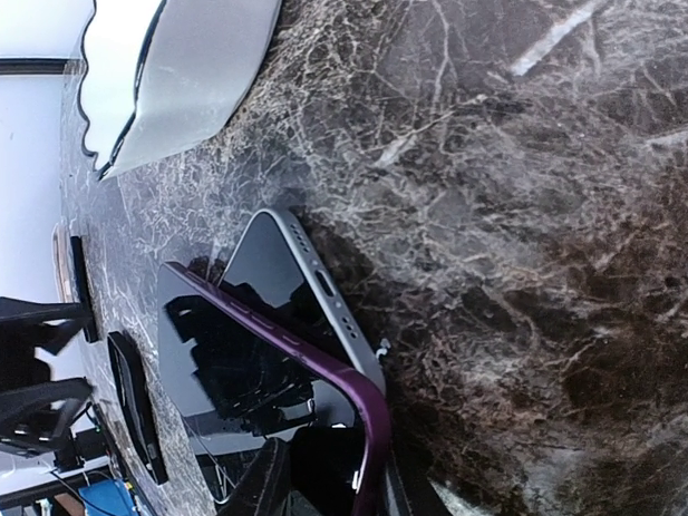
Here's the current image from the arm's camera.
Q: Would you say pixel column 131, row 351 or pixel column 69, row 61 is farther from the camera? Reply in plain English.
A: pixel column 69, row 61
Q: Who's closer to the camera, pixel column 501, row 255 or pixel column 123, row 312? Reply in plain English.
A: It looks like pixel column 501, row 255 is nearer.
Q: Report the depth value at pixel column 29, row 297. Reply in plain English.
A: Maybe 0.635 metres.
